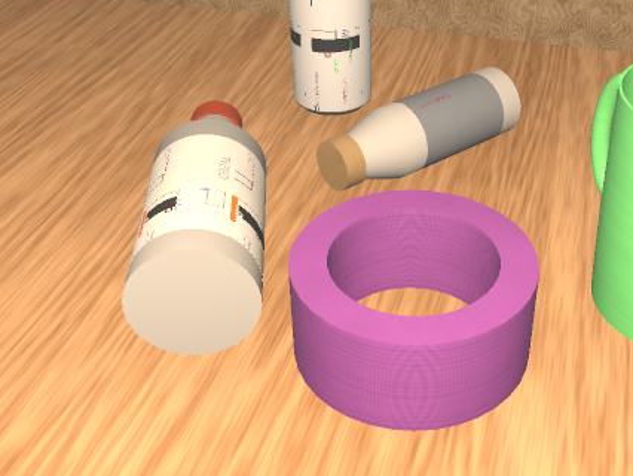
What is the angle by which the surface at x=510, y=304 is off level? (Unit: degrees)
approx. 0 degrees
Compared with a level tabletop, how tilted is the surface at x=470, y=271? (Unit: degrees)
approx. 90 degrees
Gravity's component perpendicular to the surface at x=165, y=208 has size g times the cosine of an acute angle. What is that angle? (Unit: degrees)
approx. 24 degrees
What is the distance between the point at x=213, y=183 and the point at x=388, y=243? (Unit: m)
approx. 0.088 m
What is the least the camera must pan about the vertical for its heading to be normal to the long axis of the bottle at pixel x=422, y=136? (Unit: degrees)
approx. 35 degrees
